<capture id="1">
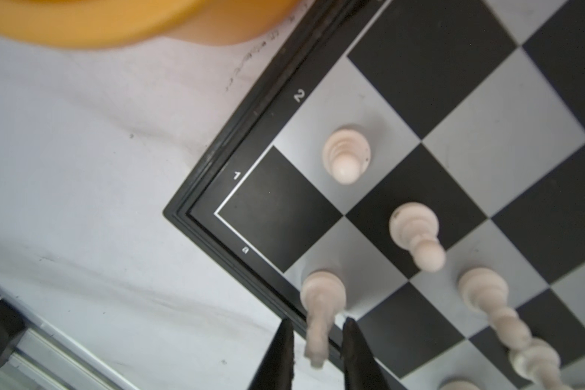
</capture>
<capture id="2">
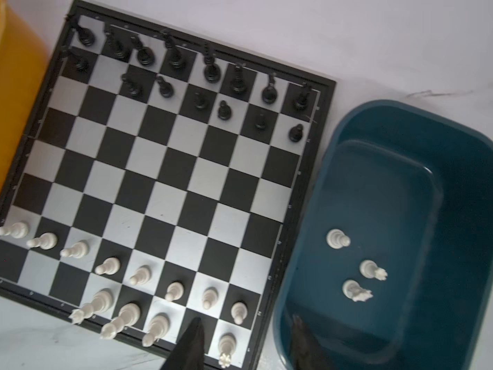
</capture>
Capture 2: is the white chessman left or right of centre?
left
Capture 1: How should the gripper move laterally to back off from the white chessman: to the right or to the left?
left
